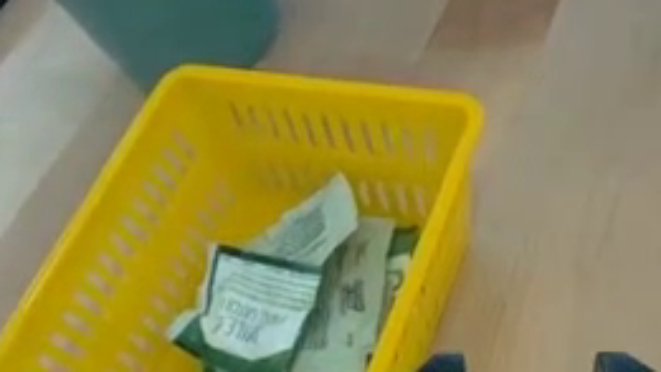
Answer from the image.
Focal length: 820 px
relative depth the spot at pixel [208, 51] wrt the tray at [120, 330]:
83mm
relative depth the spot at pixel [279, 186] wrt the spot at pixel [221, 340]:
42mm
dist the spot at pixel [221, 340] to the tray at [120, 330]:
35mm
